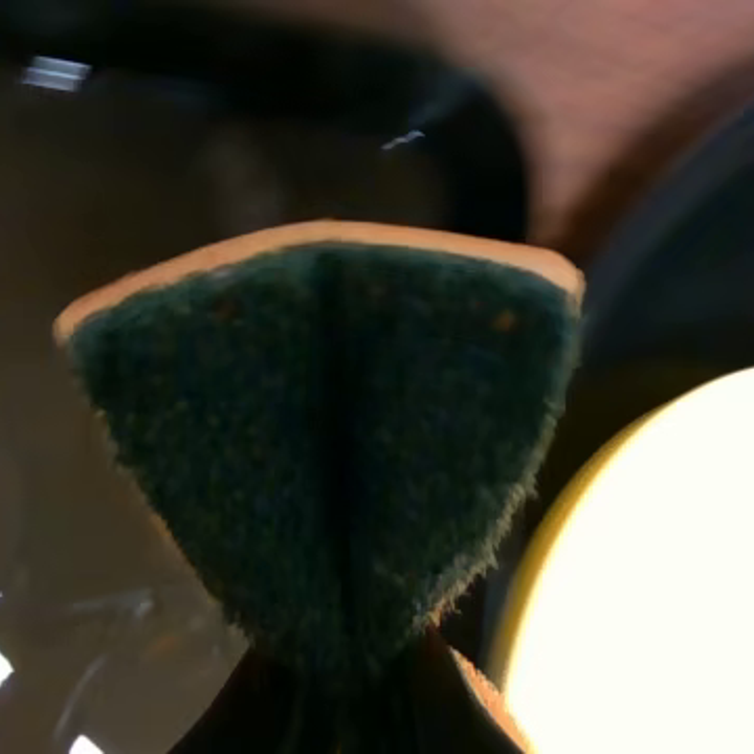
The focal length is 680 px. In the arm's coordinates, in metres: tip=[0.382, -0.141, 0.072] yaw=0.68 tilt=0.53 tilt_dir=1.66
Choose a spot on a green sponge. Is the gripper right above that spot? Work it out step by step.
Green sponge: pixel (325, 369)
Spot straight below the gripper: (246, 508)
Offset right in the picture ≈ -0.009 m (as if seen from straight overhead; perspective puts the point's pixel right of the landing spot)
Offset up in the picture ≈ 0.035 m
Picture right, in the arm's axes = (cos(yaw), sin(yaw)) = (cos(0.68), sin(0.68)) = (0.778, 0.629)
Picture up, in the arm's axes = (-sin(yaw), cos(yaw)) = (-0.629, 0.778)
Move = offset right × picture right + offset up × picture up = -0.009 × (0.778, 0.629) + 0.035 × (-0.629, 0.778) = (-0.029, 0.022) m
New position = tip + move = (0.382, -0.141) + (-0.029, 0.022) = (0.353, -0.119) m
Length of the move = √((-0.029)² + 0.022²) = 0.036 m
Lined up (within 0.02 m)? 0.036 ≥ 0.02, so no
